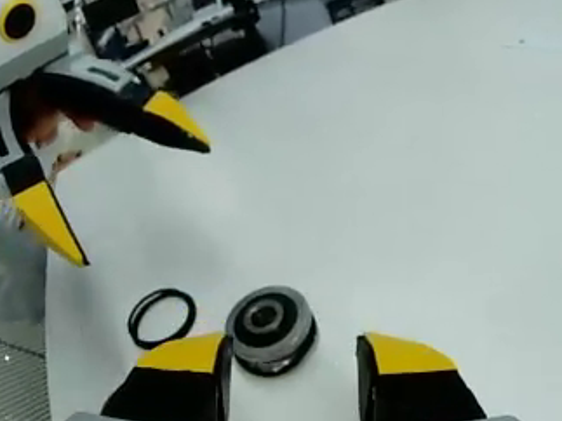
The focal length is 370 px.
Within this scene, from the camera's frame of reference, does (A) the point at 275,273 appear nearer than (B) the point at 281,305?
No

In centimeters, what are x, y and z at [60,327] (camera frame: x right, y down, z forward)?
(-16.6, 9.5, 23.4)

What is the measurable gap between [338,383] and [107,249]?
0.238 meters

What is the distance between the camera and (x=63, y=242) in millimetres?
150

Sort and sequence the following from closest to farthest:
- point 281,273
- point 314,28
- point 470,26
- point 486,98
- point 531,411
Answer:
point 531,411 → point 281,273 → point 486,98 → point 470,26 → point 314,28

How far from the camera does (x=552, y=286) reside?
0.454 feet

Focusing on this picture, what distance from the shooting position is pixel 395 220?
0.217 metres

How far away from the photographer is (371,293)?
18.2 cm

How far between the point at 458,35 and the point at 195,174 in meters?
0.420

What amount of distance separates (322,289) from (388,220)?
0.061 metres

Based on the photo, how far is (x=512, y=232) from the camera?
0.174 metres

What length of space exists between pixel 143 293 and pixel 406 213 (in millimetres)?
182

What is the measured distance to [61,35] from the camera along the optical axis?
19.0cm

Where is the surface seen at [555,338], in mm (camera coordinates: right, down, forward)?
(116, 61, 120)

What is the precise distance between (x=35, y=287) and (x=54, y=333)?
11.6 cm

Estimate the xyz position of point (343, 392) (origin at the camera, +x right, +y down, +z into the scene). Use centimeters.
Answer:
(2.6, 8.0, 14.5)

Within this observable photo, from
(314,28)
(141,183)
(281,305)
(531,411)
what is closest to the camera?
(531,411)

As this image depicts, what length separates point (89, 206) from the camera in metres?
0.393

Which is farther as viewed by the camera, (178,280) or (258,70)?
(258,70)

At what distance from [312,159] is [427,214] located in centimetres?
12.6

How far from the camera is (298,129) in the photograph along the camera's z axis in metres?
0.363

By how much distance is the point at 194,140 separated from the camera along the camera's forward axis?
21.0cm

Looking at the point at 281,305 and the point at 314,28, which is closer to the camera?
the point at 281,305
